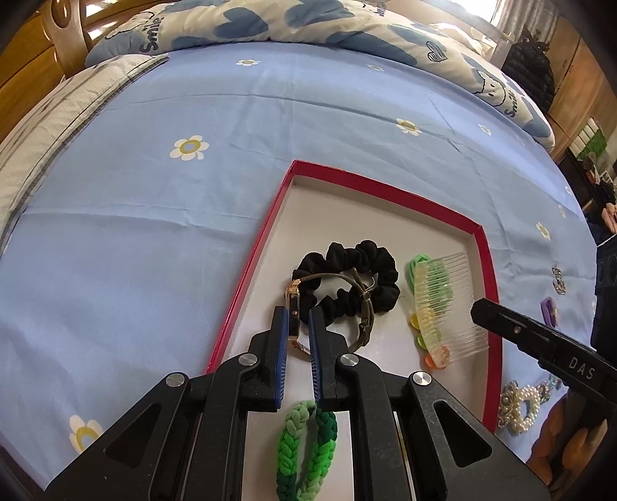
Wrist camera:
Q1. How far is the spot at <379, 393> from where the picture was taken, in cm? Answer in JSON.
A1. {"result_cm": 6.1}

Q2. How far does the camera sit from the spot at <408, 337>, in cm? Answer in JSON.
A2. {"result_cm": 16.2}

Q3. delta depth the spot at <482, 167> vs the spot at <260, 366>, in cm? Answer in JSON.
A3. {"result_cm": 22.6}

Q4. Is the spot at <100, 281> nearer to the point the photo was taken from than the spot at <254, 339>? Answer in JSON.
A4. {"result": false}

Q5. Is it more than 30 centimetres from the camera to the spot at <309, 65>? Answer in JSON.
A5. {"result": true}

